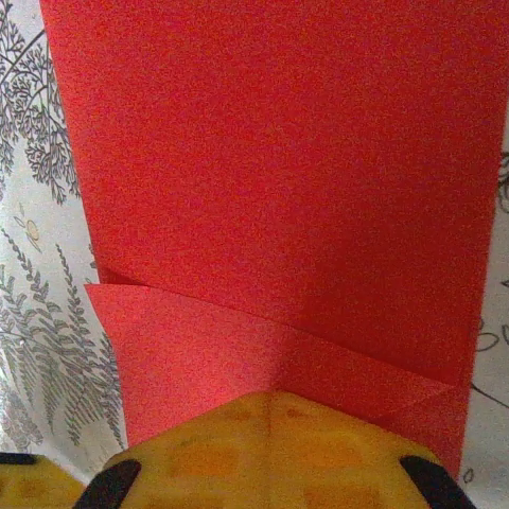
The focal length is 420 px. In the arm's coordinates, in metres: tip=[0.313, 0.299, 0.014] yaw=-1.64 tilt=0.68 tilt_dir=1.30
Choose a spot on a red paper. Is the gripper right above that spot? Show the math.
Red paper: at (287, 159)
Where the gripper would land: (273, 408)
Offset right in the image ≈ 0.005 m
Offset up in the image ≈ 0.055 m
Image right, in the arm's axes = (cos(yaw), sin(yaw)) = (cos(-1.64), sin(-1.64)) = (-0.069, -0.998)
Image up, in the arm's axes = (-sin(yaw), cos(yaw)) = (0.998, -0.069)
Move = offset right × image right + offset up × image up = 0.005 × (-0.069, -0.998) + 0.055 × (0.998, -0.069) = (0.055, -0.009) m
Goal = tip + move = (0.313, 0.299) + (0.055, -0.009) = (0.368, 0.290) m
Length of the move = √(0.055² + (-0.009)²) = 0.056 m
Lined up (within 0.02 m)? 0.056 ≥ 0.02, so no
